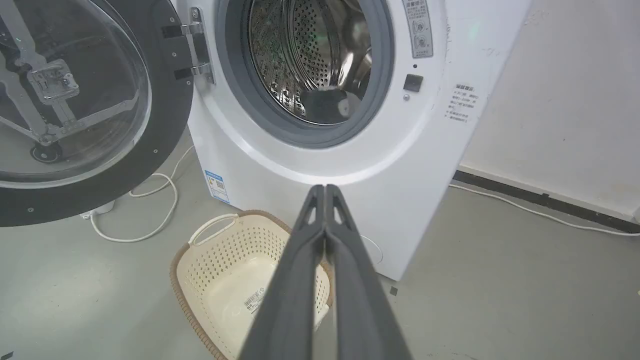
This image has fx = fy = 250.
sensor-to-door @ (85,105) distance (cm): 36
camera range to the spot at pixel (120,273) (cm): 61
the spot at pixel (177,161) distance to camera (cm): 98
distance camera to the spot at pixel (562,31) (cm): 58
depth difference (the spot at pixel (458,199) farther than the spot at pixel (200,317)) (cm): 43
